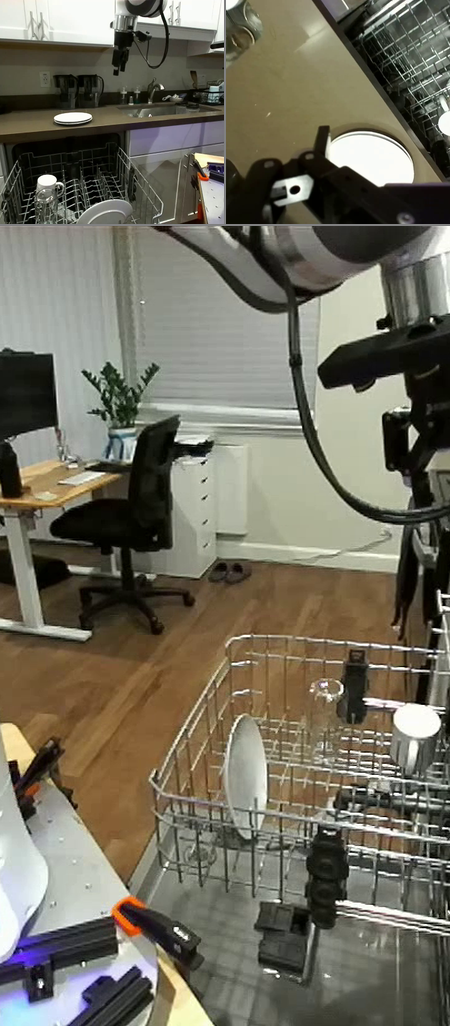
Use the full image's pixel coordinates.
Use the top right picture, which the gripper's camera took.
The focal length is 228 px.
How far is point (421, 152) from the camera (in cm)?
48.7
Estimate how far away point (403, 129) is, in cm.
45.8
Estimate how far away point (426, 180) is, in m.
0.515
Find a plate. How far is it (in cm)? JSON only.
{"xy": [372, 158], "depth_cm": 48.7}
